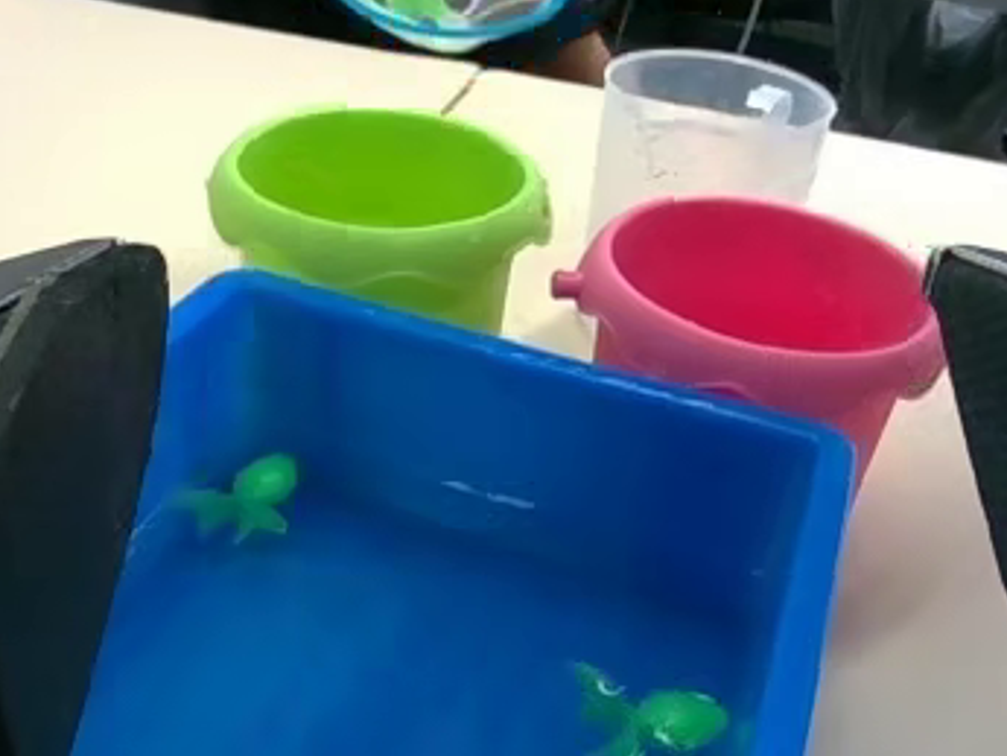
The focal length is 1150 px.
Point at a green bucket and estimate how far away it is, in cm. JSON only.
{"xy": [433, 232], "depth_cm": 35.1}
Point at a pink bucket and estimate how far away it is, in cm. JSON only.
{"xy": [769, 305], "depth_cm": 39.8}
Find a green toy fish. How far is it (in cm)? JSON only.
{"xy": [678, 722], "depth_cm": 26.9}
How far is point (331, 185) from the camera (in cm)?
42.8
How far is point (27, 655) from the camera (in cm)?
6.7
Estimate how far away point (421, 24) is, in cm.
38.8
